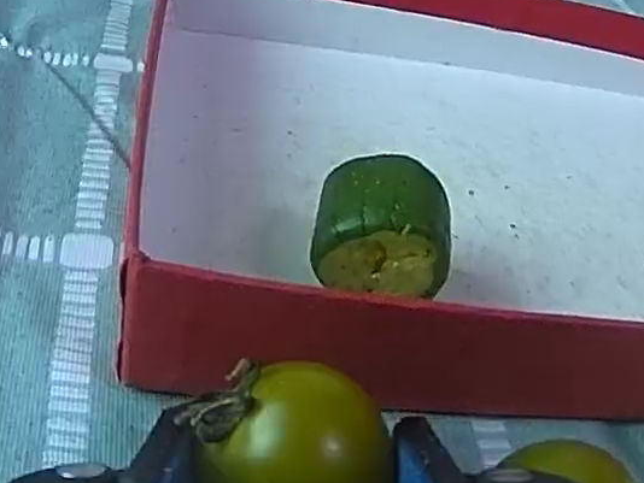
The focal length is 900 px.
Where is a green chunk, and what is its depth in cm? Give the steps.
Position in the image: (381, 234)
Endpoints: (316, 218), (449, 229)
Size in the image = √((449 - 316)² + (229 - 218)²) = 133 px
Actual size ≈ 3.1 cm
Depth = focal length · actual size / size in the image = 900 · 3.1 / 133 = 21.0 cm
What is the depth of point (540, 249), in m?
0.251
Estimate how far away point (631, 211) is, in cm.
28.0
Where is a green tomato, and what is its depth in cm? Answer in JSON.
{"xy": [294, 446], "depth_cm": 13.5}
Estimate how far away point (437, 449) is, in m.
0.126
